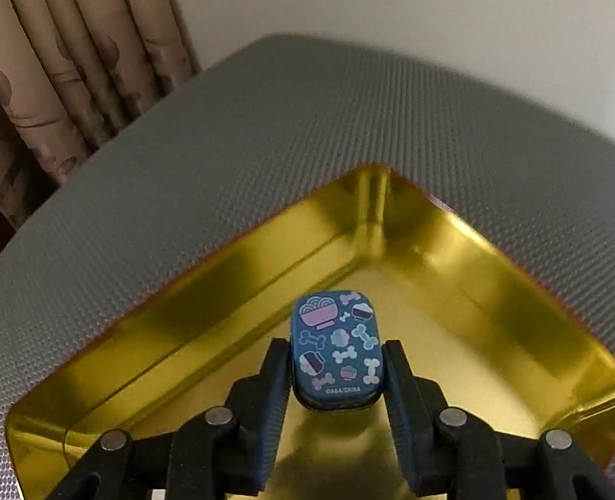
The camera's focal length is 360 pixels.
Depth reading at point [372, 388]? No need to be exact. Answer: About 4 inches.
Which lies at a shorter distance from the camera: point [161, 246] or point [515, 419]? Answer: Point [515, 419] is closer to the camera.
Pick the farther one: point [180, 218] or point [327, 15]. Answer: Point [327, 15] sits farther back.
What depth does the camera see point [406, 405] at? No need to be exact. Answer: Its depth is about 3 inches.
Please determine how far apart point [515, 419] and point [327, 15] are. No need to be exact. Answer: Best guess: 18 inches.
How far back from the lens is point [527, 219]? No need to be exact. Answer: Close to 8 inches.
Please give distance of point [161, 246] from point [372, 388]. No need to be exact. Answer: That's roughly 8 inches.
